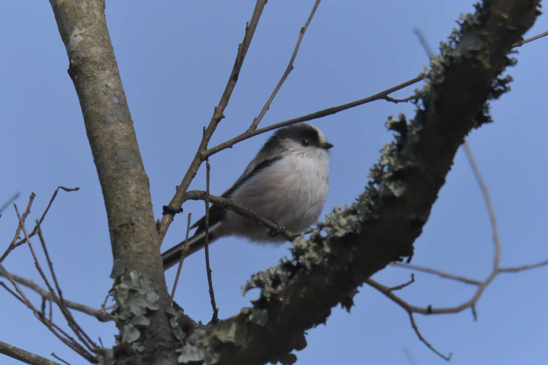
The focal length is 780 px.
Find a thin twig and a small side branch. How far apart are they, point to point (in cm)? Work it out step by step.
Thin twig: at (308, 116), depth ≈ 41.1 cm
Small side branch: at (207, 249), depth ≈ 37.6 cm
Offset in the image plane ≈ 8.4 cm
Depth offset = 41.1 - 37.6 = 3.5 cm
Straight-line distance = sqrt(offset in the image plane^2 + depth offset^2) = sqrt(8.4^2 + 3.5^2) = 9.1 cm
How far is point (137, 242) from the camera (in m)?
0.351
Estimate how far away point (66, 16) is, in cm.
41.4
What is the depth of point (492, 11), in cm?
28.8
